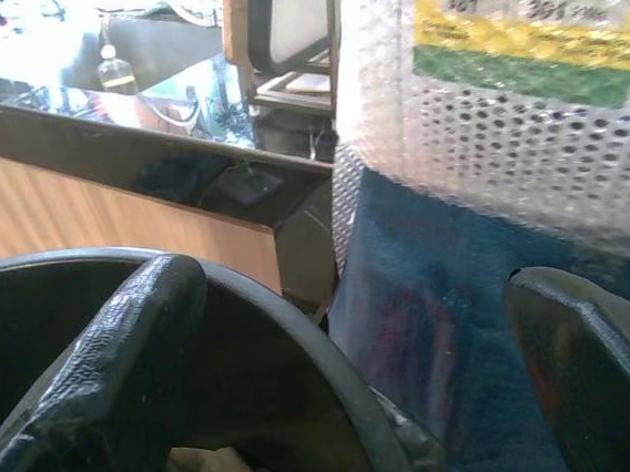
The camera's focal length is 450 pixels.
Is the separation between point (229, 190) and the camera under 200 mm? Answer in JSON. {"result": false}
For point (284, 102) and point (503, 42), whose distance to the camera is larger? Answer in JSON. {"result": "point (284, 102)"}
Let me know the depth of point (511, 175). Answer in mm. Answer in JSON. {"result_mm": 204}
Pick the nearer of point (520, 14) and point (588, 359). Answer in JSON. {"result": "point (588, 359)"}
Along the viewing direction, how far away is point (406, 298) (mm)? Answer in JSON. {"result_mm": 315}
